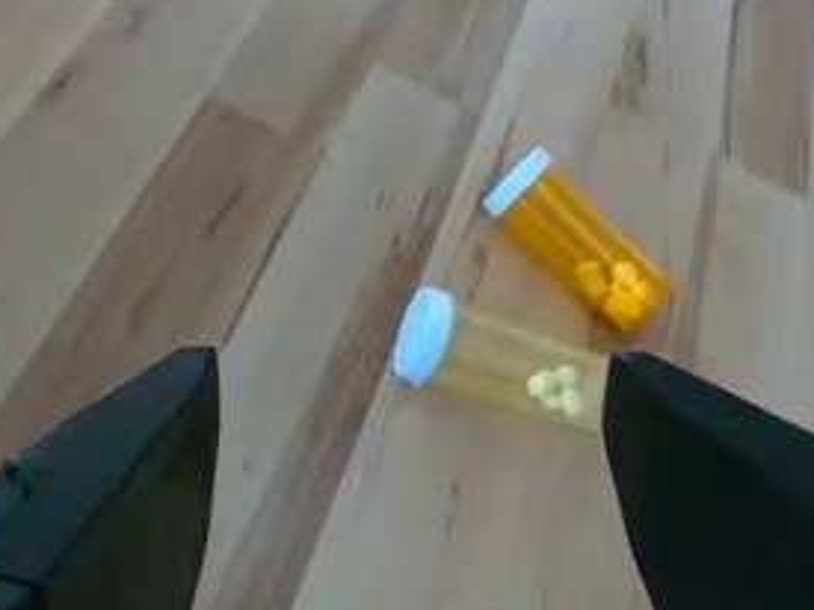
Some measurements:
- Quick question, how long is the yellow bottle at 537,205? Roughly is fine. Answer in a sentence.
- In the real world, the longest dimension of the yellow bottle at 537,205 is about 64mm.
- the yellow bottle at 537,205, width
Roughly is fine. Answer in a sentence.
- Width-wise, the yellow bottle at 537,205 comes in at 23mm.
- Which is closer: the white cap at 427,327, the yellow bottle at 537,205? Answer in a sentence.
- From the camera's viewpoint, the closer of the white cap at 427,327 and the yellow bottle at 537,205 is the white cap.
